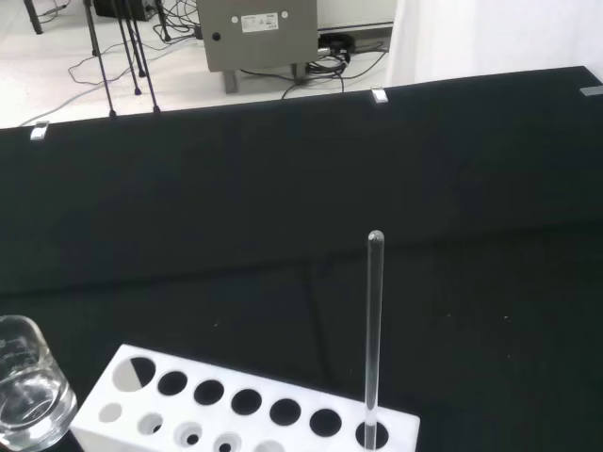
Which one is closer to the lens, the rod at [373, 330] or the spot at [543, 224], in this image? rod at [373, 330]
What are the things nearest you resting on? A table covered with black cloth.
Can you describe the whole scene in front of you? I see a table covered in black cloth, with a white rack that has rows of round holes and a clear glass rod standing upright in it. A clear glass container holding some clear liquid sits at the left edge. Beyond the table there is a pale floor with cables, thin black legs and a grey box.
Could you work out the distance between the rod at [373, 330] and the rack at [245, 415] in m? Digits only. 0.126
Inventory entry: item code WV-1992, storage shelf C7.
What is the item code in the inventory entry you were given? The item code is WV-1992.
